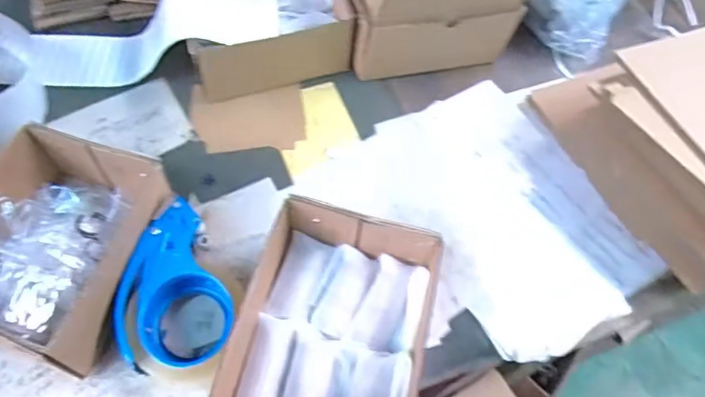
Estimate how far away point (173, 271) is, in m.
0.465
